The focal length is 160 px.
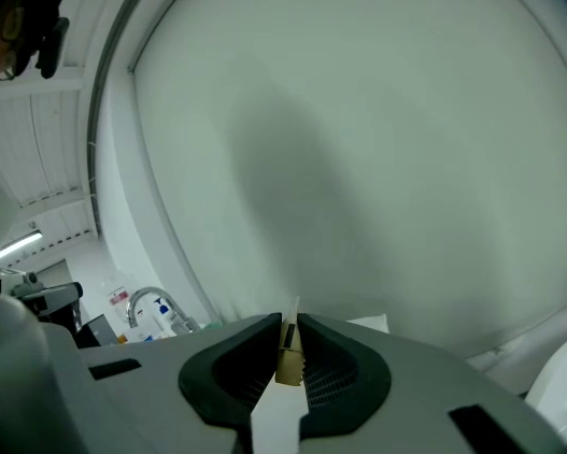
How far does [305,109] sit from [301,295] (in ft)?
1.476

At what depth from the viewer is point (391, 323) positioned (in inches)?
12.41

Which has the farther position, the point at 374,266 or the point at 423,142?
the point at 374,266

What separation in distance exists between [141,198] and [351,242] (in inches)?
34.37

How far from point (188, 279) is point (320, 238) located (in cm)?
65.3

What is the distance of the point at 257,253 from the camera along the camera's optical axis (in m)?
0.458

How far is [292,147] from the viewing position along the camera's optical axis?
0.331 m

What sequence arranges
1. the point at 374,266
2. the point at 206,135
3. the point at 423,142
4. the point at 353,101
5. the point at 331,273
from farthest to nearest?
the point at 206,135, the point at 331,273, the point at 374,266, the point at 353,101, the point at 423,142

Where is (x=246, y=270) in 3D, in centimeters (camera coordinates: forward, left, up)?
(50.1, 11.7, -13.8)

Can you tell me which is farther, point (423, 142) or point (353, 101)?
point (353, 101)

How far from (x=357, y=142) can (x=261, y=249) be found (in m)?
0.345

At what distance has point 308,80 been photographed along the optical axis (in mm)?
271

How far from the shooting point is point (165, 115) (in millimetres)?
524

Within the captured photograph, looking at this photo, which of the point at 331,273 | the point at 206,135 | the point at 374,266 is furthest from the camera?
the point at 206,135

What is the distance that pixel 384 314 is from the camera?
319 mm

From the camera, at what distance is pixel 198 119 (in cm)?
43.8

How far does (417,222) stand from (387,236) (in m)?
0.063

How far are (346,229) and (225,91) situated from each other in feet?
1.588

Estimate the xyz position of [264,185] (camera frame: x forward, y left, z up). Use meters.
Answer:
(0.388, 0.047, 0.101)

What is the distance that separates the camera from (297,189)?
1.153 feet

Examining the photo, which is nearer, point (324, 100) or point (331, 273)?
point (324, 100)

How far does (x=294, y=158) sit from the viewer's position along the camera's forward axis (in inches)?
13.18

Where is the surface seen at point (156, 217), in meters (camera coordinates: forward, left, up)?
(0.654, 0.594, 0.045)
